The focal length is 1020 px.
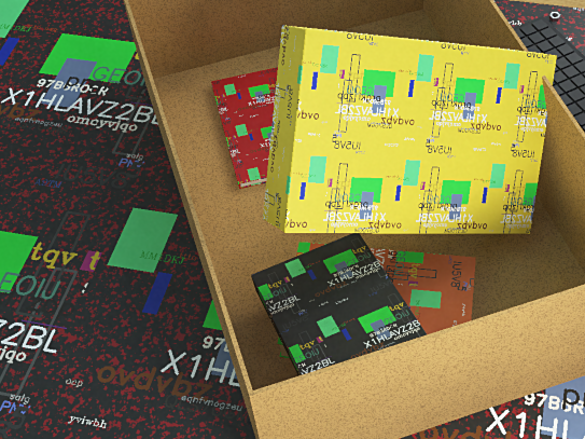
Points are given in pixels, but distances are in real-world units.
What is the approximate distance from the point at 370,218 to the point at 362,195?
0.026 m

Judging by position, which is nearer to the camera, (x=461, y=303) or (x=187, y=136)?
(x=461, y=303)

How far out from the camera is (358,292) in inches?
40.91

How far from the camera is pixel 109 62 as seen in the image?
139.2 centimetres

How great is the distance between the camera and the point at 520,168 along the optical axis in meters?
1.086

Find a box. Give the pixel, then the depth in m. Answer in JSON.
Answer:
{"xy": [404, 135], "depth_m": 1.019}

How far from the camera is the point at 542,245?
1.137m

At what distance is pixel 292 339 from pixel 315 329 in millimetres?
24

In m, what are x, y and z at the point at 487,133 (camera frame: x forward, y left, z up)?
(1.058, -0.205, 0.091)

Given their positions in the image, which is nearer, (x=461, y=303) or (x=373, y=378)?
(x=373, y=378)

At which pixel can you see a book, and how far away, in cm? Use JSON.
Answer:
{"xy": [334, 304], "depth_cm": 103.4}

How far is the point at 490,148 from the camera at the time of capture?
3.492 ft

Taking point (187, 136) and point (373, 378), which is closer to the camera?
point (373, 378)

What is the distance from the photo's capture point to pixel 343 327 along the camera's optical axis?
1.008 m

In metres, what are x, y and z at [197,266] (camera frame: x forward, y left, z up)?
(1.163, 0.107, -0.054)

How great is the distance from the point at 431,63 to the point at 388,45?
0.174 ft

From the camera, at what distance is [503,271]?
112.0 cm

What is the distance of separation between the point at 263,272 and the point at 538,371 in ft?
0.999

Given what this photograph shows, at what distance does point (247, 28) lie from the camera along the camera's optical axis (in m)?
1.342
